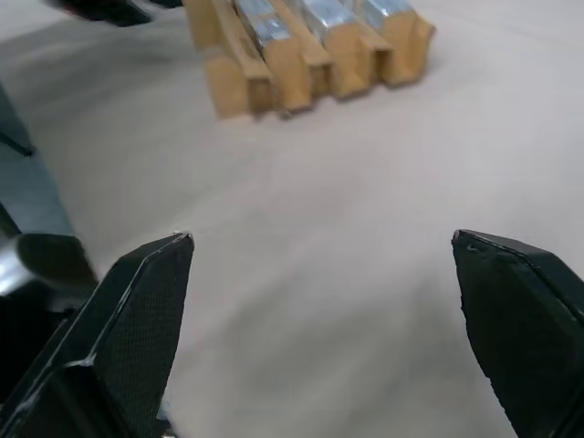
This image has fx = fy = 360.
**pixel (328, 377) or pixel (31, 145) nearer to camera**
Pixel (328, 377).

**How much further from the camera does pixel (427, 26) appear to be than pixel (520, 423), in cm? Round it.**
19 cm.

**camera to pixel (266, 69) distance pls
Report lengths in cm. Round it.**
25 cm.

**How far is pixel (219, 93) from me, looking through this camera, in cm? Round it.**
27 cm.

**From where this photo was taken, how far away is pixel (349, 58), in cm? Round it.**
26 cm.

